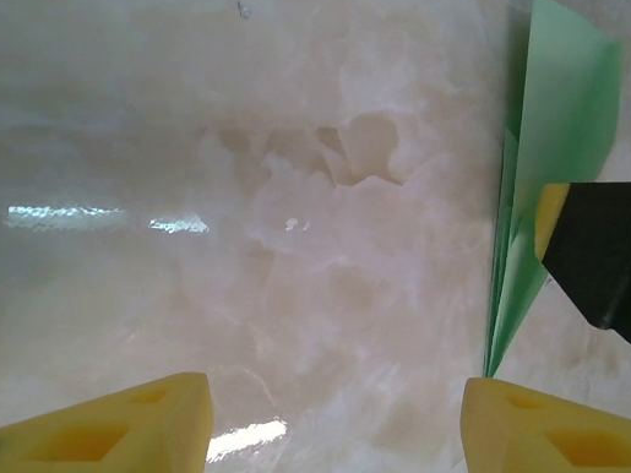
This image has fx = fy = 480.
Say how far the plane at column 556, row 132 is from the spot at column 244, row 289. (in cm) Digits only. 20.6
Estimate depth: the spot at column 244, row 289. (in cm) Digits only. 15.4
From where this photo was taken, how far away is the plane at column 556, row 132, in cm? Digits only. 26.3
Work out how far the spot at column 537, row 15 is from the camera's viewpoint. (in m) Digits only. 0.239
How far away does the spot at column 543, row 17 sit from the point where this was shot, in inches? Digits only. 9.5
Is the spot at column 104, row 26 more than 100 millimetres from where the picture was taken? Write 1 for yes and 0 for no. 1
